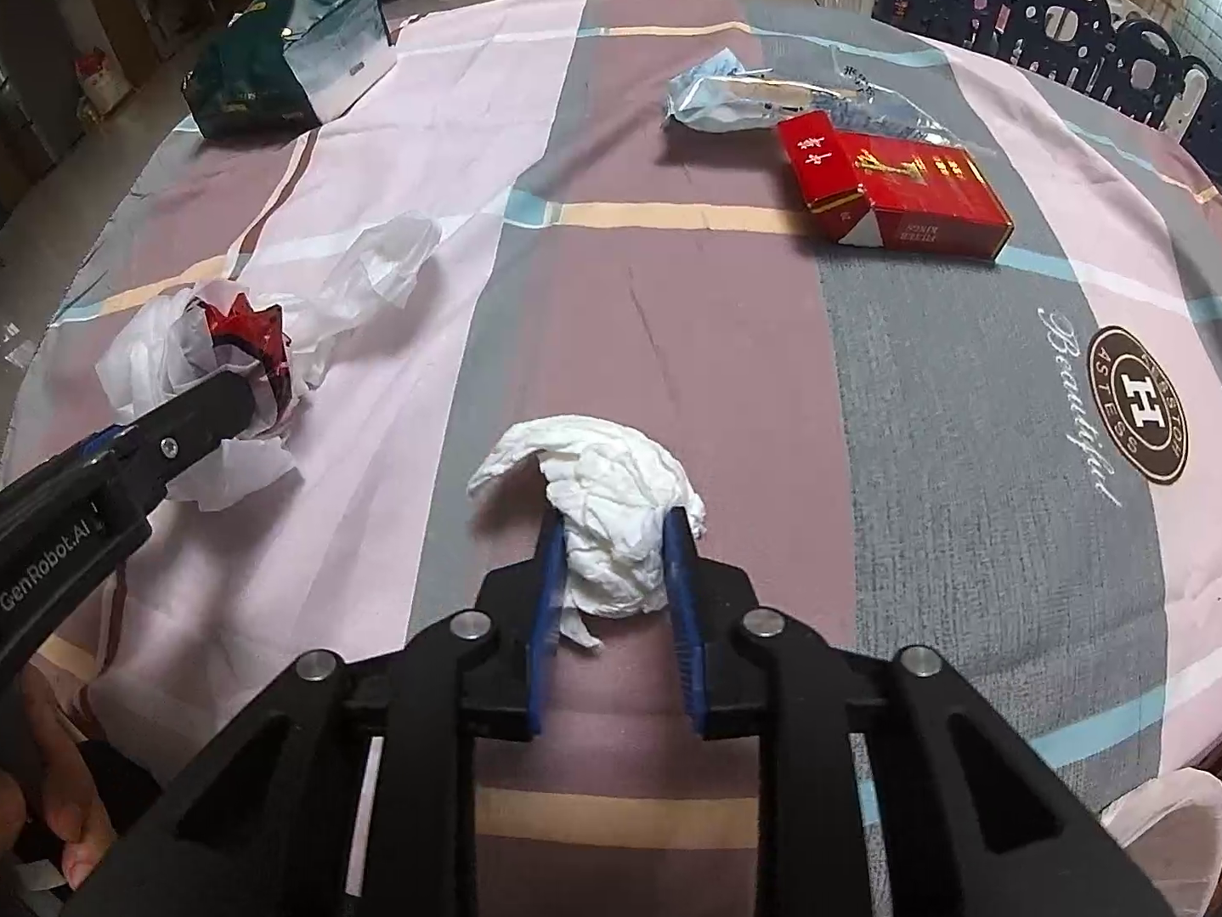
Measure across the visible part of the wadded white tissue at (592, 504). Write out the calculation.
Actual size ≈ 5.7 cm
Edge pixels: (535, 419), (662, 609)
Apparent size = √((662 - 535)² + (609 - 419)²) = 229 px
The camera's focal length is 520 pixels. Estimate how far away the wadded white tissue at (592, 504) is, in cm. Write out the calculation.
Distance = focal length · actual size / apparent size = 520 · 5.7 / 229 = 12.9 cm
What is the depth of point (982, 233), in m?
0.177
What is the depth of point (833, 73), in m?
0.266
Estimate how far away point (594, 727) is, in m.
0.114
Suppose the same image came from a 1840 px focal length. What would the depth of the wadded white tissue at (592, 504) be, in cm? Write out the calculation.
Distance = focal length · actual size / apparent size = 1840 · 5.7 / 229 = 45.8 cm
